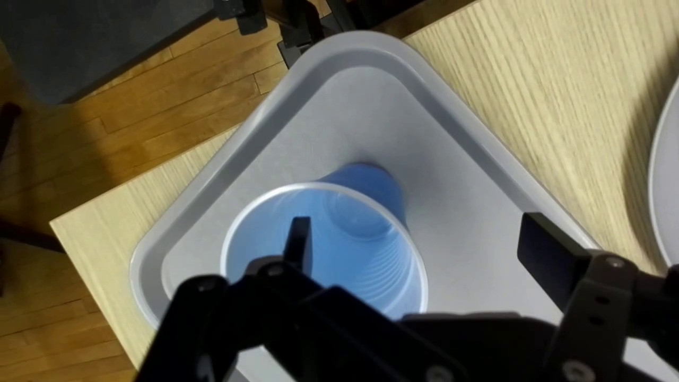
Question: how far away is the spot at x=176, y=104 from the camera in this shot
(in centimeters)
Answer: approx. 108.6 cm

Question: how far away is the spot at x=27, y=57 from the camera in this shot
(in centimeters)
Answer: approx. 29.2 cm

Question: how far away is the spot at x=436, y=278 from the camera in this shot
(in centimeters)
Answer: approx. 28.1 cm

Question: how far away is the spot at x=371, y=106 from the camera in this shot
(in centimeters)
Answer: approx. 26.1 cm

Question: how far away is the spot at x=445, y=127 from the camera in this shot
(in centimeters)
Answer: approx. 25.3 cm

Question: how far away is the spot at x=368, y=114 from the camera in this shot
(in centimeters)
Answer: approx. 26.3 cm

